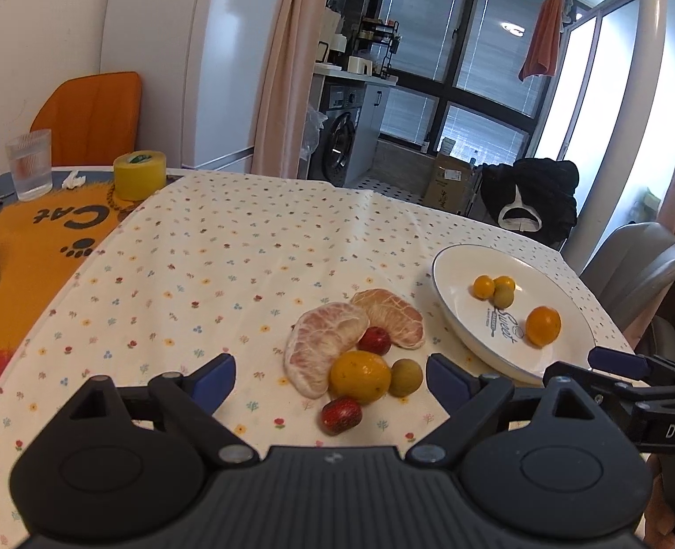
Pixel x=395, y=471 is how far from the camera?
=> Maybe 2.0 in.
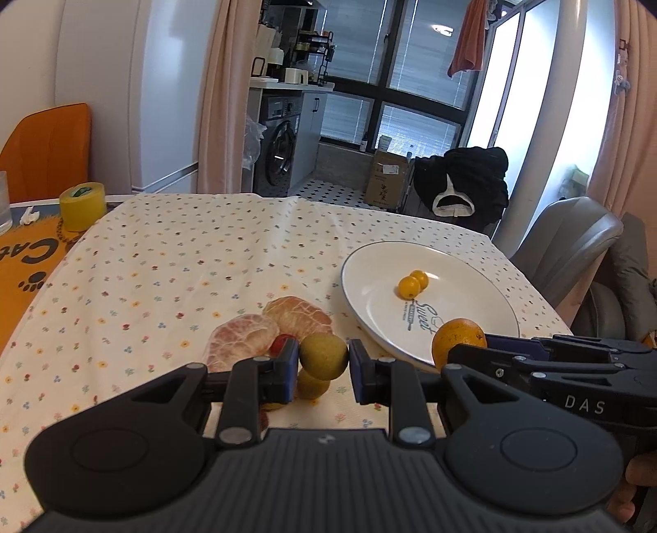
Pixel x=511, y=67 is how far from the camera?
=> Maybe 52.4 in.
